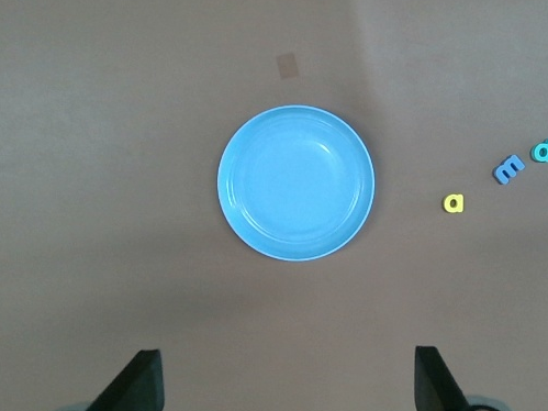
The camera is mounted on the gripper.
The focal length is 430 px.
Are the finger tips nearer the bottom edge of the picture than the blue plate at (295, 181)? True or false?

true

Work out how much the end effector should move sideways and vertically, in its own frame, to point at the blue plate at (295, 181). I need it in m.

0.02 m left, then 0.04 m up

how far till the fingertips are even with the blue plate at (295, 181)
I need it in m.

around 0.40 m

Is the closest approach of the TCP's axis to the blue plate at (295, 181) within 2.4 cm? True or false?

false

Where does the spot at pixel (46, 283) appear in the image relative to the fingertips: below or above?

above

